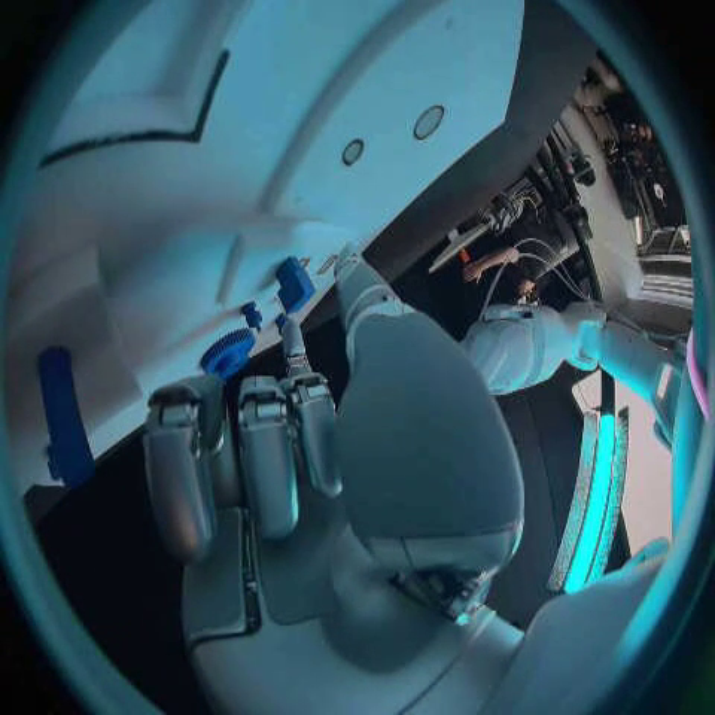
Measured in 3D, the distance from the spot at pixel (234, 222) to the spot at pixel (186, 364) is 13.2 centimetres.
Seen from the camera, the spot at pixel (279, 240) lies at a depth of 10.5 centimetres.
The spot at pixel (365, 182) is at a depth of 10.6 centimetres.
